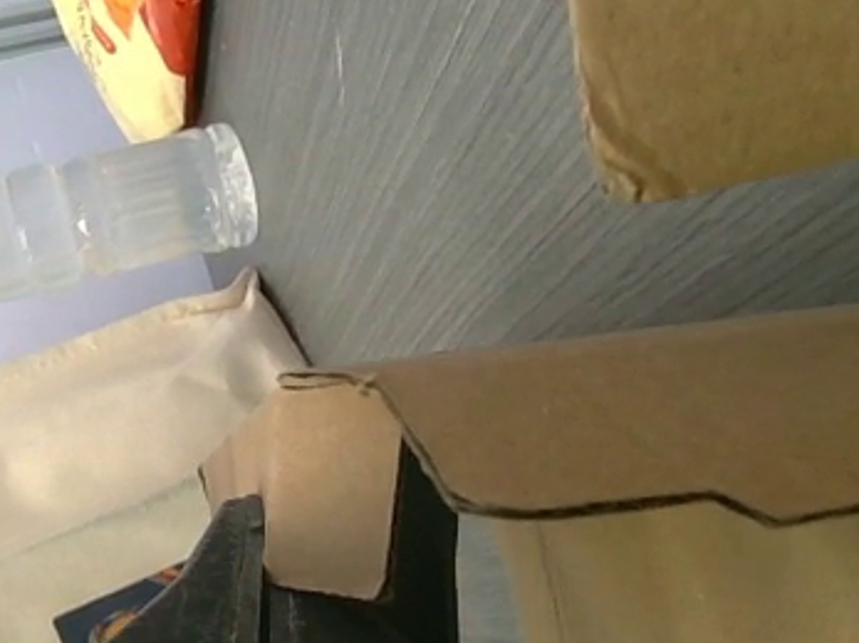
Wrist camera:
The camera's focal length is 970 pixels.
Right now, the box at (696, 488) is 2.9 in from the gripper tips.
